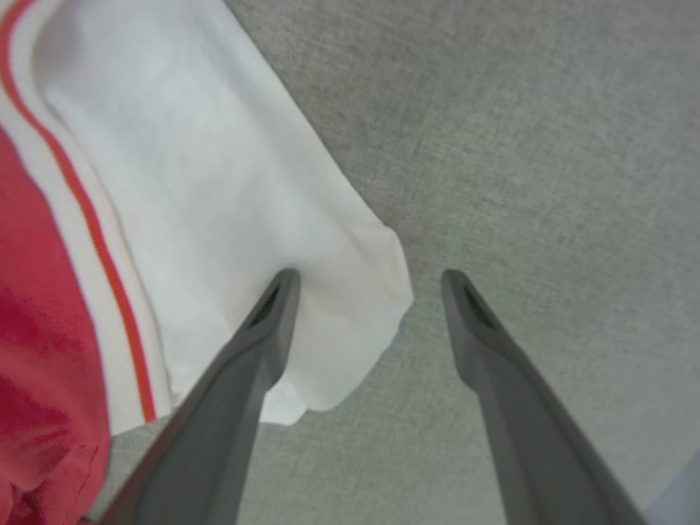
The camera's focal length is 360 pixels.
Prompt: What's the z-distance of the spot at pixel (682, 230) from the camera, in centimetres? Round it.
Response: 15 cm

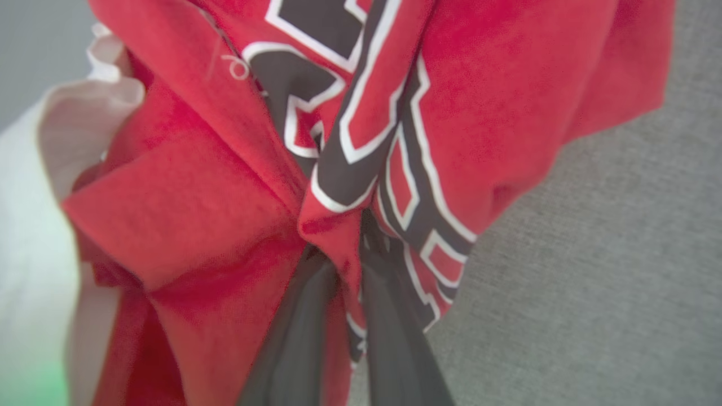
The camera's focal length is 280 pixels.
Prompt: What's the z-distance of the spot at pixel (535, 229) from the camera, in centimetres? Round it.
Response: 9 cm

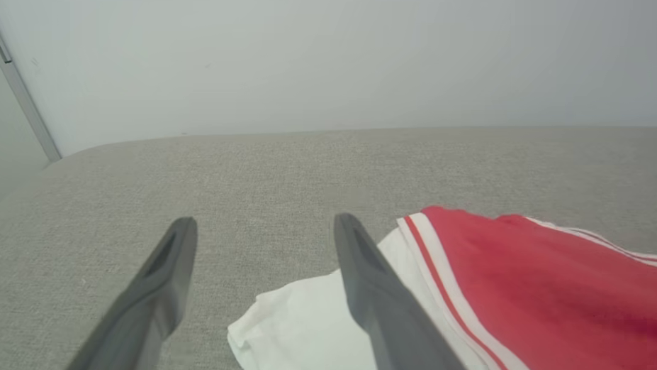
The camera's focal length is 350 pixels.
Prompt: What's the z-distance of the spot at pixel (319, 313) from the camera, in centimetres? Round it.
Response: 19 cm

